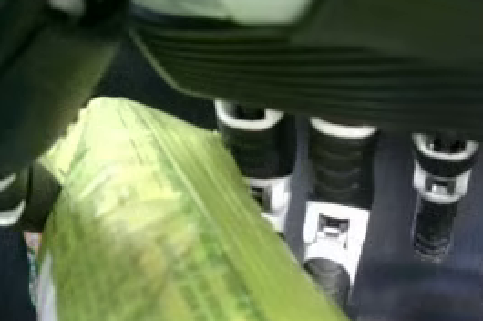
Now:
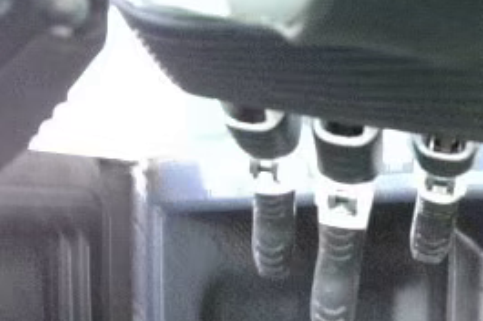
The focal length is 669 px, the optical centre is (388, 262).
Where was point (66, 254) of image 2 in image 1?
out of view
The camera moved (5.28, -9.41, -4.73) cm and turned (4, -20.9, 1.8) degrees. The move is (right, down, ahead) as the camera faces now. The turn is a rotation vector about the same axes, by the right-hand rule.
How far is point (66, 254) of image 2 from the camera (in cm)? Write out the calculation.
Same point in image 1: out of view, so can't triangulate
Depth ≈ 34.9 cm
